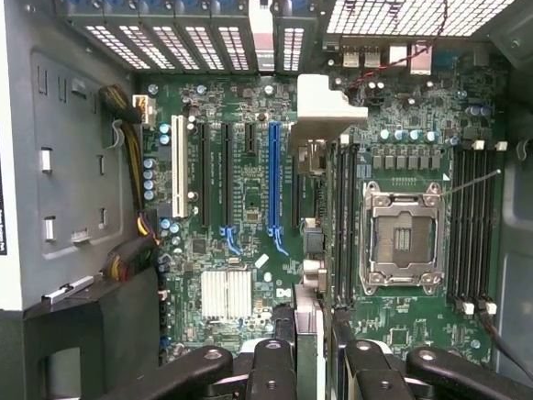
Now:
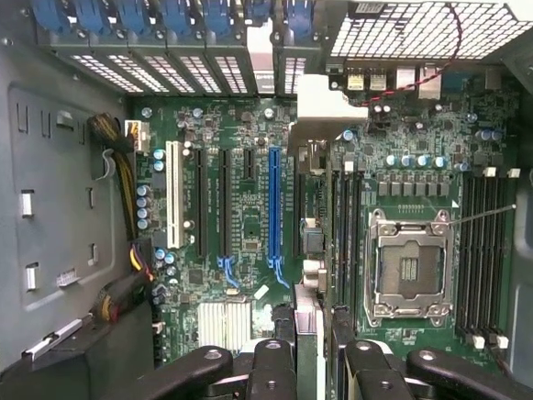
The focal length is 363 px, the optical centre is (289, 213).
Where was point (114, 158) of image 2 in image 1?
[122, 129]
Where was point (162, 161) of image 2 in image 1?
[168, 134]
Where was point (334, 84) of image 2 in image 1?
[330, 63]
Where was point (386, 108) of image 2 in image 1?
[380, 85]
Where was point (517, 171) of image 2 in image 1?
[505, 144]
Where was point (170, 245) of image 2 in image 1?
[175, 214]
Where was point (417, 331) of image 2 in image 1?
[411, 299]
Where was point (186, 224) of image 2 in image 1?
[190, 195]
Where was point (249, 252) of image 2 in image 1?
[250, 223]
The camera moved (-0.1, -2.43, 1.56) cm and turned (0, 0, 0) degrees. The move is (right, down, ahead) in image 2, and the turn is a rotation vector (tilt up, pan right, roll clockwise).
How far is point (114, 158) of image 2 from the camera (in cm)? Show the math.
In image 1: (122, 129)
Lens distortion: small
Without the rotation = (122, 129) rotated by (0, 0, 0) degrees = (122, 129)
Parallax in y = 129 − 158 = -29 px
Pixels from centre = 129 − 213 = -84 px
Depth = (focal length × move down − pixels from centre × move ahead) / parallax = (363 × (-2.43) − (-84) × 1.56) / (-29) = (-882.09 − (-131.04)) / (-29) = -751.05 / (-29) = 25.9 cm
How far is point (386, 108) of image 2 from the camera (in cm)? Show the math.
In image 1: (380, 85)
Lens distortion: small
Without the rotation = (380, 85) rotated by (0, 0, 0) degrees = (380, 85)
Parallax in y = 85 − 108 = -23 px
Pixels from centre = 85 − 213 = -128 px
Depth = (focal length × move down − pixels from centre × move ahead) / parallax = (363 × (-2.43) − (-128) × 1.56) / (-23) = (-882.09 − (-199.68)) / (-23) = -682.41 / (-23) = 29.7 cm
